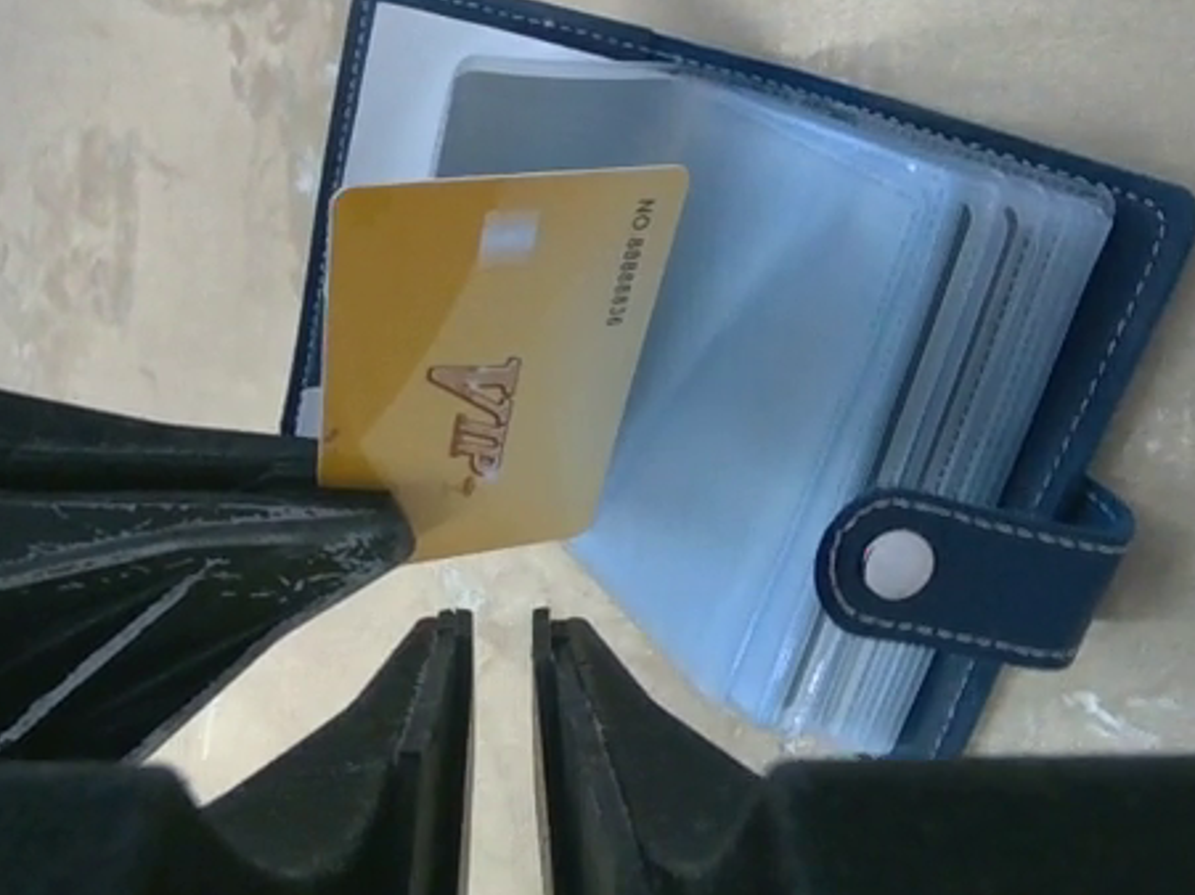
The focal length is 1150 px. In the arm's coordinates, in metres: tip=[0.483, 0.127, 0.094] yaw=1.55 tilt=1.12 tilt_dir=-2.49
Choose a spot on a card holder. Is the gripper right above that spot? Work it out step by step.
Card holder: at (1024, 554)
Where the gripper would land: (784, 609)
Offset right in the image ~ 0.041 m
Offset up in the image ~ 0.012 m
Image right, in the arm's axes = (cos(yaw), sin(yaw)) = (cos(1.55), sin(1.55)) = (0.021, 1.000)
Image up, in the arm's axes = (-sin(yaw), cos(yaw)) = (-1.000, 0.021)
Move = offset right * image right + offset up * image up = 0.041 * (0.021, 1.000) + 0.012 * (-1.000, 0.021) = (-0.011, 0.041) m
Target = tip + move = (0.483, 0.127) + (-0.011, 0.041) = (0.472, 0.168) m
Distance to move = sqrt((-0.011)**2 + 0.041**2) = 0.042 m
Lined up (within 0.02 m)? 0.042 >= 0.02, so no
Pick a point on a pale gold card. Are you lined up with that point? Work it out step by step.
Pale gold card: at (494, 271)
Where the gripper would land: (784, 609)
Offset right in the image ~ -0.019 m
Offset up in the image ~ 0.052 m
Image right, in the arm's axes = (cos(yaw), sin(yaw)) = (cos(1.55), sin(1.55)) = (0.021, 1.000)
Image up, in the arm's axes = (-sin(yaw), cos(yaw)) = (-1.000, 0.021)
Move = offset right * image right + offset up * image up = -0.019 * (0.021, 1.000) + 0.052 * (-1.000, 0.021) = (-0.052, -0.018) m
Target = tip + move = (0.483, 0.127) + (-0.052, -0.018) = (0.431, 0.109) m
Distance to move = sqrt((-0.052)**2 + (-0.018)**2) = 0.055 m
Lined up (within 0.02 m)? 0.055 >= 0.02, so no
